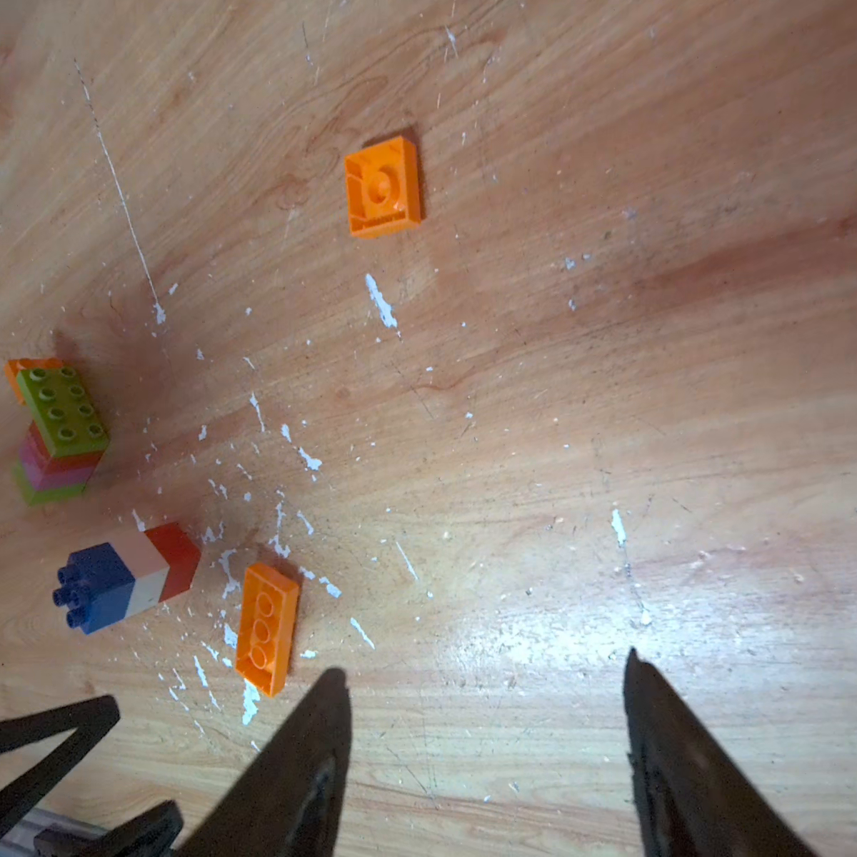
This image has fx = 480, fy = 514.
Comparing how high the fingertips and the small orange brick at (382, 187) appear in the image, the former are lower.
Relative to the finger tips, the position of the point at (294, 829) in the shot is lower.
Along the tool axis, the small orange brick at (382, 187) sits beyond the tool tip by 0.161 metres.
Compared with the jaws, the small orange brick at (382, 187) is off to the left.
